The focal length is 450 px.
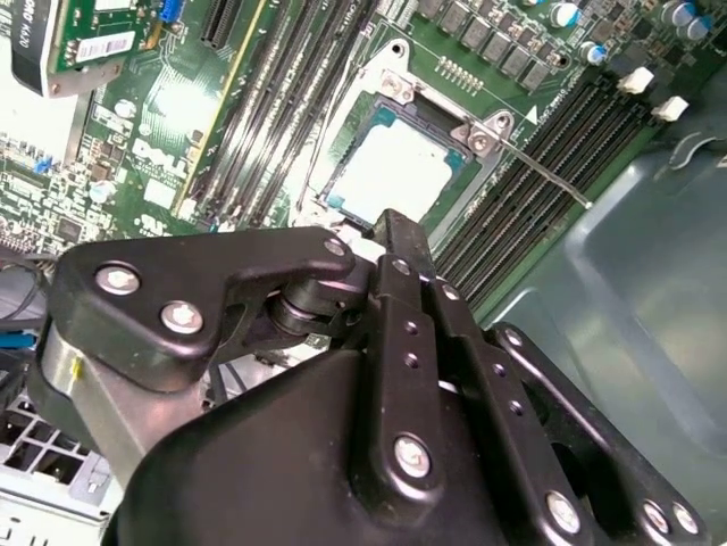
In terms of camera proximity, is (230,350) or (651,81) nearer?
(230,350)

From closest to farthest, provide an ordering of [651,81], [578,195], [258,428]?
[258,428] < [651,81] < [578,195]

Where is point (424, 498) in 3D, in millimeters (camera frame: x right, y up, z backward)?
(8, -31, -60)

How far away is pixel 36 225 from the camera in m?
0.237

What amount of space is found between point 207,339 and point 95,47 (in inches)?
4.83

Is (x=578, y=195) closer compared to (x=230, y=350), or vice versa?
(x=230, y=350)

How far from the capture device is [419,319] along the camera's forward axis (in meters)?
0.103

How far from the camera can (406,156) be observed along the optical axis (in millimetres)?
203

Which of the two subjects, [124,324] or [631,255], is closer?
[124,324]

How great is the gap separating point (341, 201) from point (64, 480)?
205mm

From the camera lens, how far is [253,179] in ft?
0.710

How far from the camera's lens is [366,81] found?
0.634 ft

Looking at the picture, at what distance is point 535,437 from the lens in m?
0.082

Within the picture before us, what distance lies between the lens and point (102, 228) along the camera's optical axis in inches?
9.32

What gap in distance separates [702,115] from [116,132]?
25.9 cm

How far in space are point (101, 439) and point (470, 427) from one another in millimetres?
65

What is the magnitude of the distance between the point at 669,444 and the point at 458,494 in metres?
0.107

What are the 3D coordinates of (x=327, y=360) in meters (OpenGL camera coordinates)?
(-0.007, -0.017, -0.087)

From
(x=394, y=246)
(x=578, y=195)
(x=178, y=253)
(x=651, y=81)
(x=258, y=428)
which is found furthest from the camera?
(x=578, y=195)

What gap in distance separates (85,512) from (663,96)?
1.108 feet

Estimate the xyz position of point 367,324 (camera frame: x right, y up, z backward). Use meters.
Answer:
(0.001, -0.013, -0.103)

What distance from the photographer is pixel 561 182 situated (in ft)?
0.695

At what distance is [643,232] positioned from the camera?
192mm
